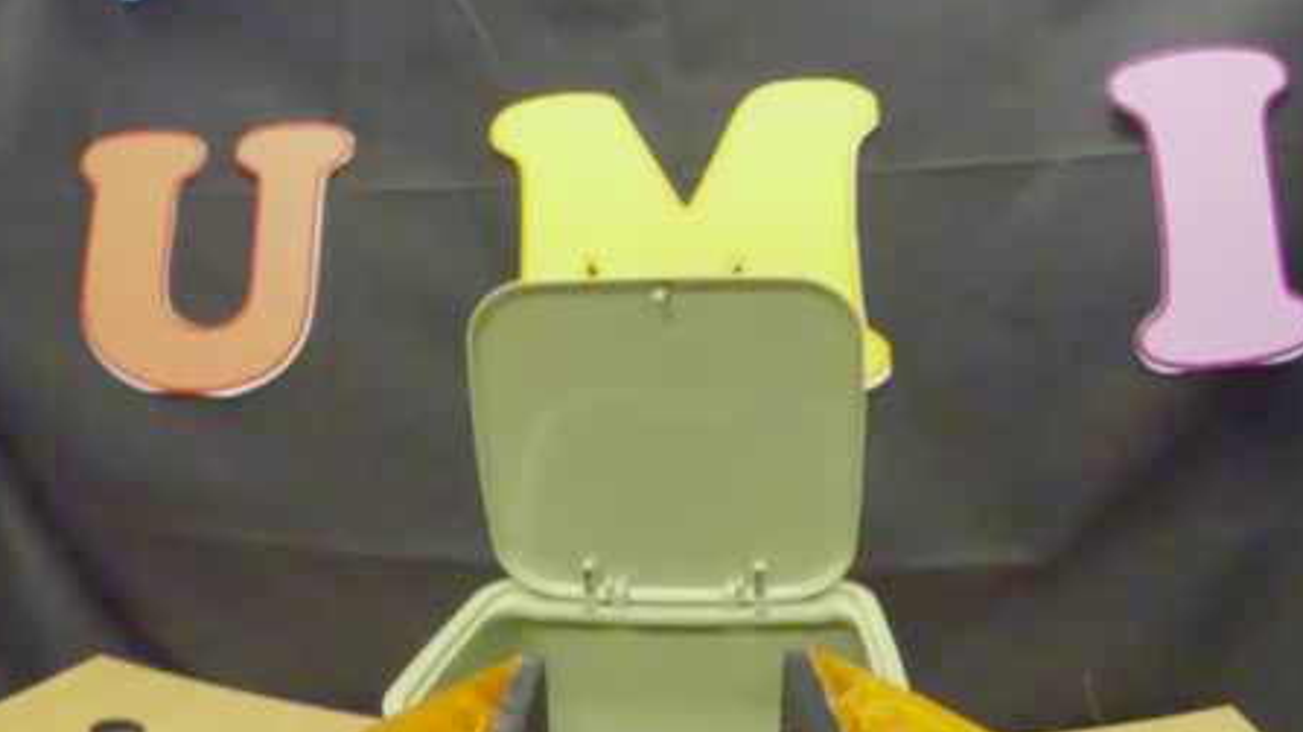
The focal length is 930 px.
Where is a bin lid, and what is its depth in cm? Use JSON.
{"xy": [668, 403], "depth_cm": 46.0}
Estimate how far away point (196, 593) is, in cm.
80.5
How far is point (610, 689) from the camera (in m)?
0.467
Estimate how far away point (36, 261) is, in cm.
84.1
